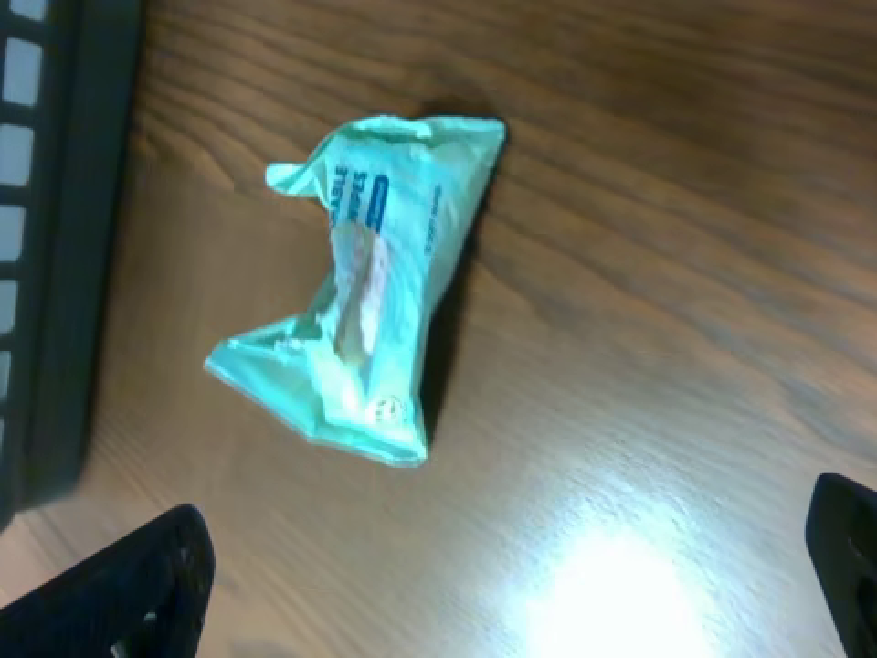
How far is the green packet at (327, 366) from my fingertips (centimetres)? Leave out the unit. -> 11.4
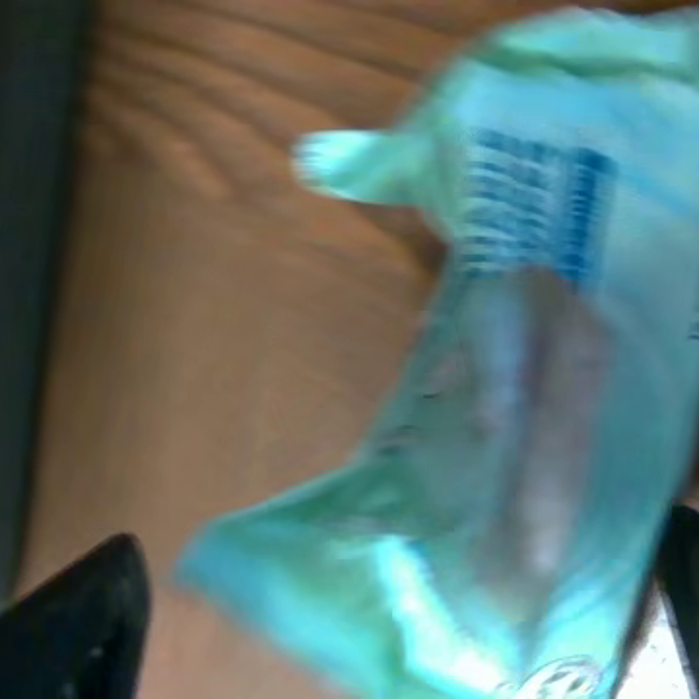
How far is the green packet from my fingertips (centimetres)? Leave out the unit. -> 6.7
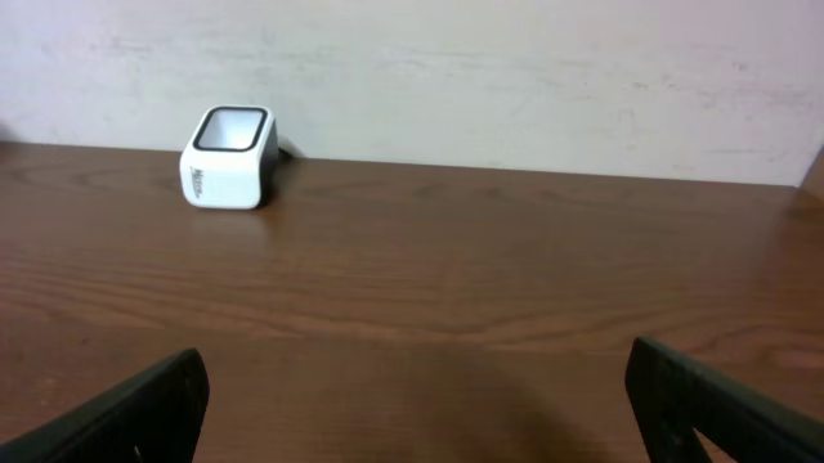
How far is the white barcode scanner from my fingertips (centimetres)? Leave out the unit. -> 42.9
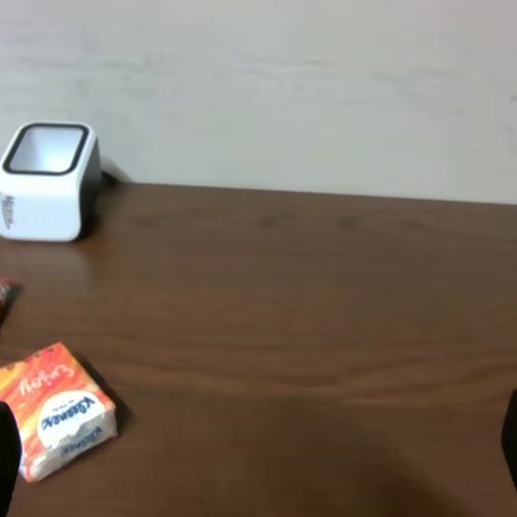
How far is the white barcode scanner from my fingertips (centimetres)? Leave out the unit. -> 42.9
